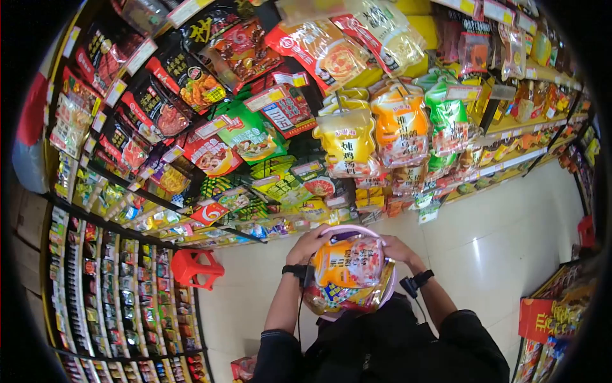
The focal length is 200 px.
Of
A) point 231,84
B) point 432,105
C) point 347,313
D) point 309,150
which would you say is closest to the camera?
point 432,105

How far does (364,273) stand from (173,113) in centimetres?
66.2

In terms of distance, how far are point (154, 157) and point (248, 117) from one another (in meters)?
0.557

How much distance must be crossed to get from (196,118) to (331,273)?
588mm

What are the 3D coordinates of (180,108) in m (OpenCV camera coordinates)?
(-0.347, -0.248, 0.412)

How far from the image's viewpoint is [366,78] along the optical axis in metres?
0.406

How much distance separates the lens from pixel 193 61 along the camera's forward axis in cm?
29.0

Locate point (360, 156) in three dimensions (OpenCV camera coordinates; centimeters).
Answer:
(12.3, -10.1, 44.5)

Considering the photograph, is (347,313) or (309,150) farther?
(309,150)

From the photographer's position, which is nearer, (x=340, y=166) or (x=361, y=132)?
(x=361, y=132)

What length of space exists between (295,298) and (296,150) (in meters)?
0.561

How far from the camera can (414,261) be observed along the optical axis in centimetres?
45.1

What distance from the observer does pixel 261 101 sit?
1.301 ft

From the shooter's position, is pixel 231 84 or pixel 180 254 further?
pixel 180 254

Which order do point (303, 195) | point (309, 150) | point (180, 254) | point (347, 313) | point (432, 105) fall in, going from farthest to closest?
point (180, 254), point (303, 195), point (309, 150), point (347, 313), point (432, 105)

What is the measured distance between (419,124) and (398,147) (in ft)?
0.283

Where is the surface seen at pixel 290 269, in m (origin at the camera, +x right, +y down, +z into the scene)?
(-0.048, 0.189, 0.510)

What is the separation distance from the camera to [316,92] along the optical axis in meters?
0.432

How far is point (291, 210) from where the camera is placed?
110.2 cm

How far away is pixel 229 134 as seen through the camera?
0.578 metres

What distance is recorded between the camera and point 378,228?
1.428m

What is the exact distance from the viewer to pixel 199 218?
102.7 cm

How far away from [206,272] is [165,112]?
1647mm
